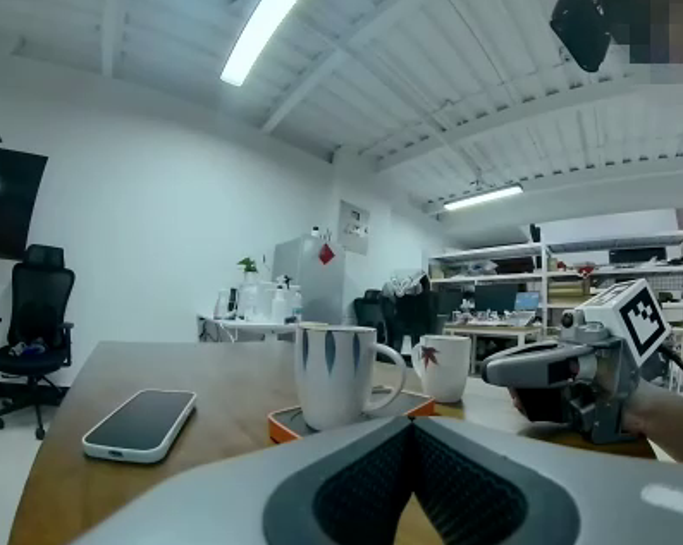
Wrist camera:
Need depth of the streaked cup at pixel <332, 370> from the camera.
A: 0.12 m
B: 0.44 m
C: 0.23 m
C
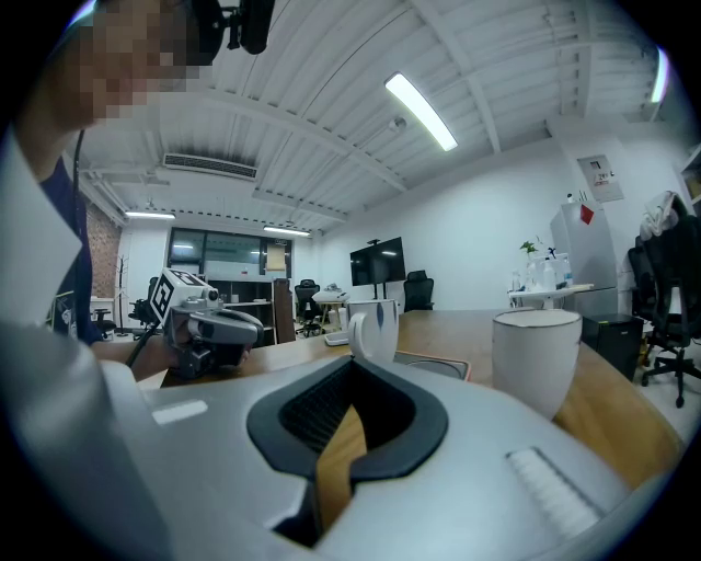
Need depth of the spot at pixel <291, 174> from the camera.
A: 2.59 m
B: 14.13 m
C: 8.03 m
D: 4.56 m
A
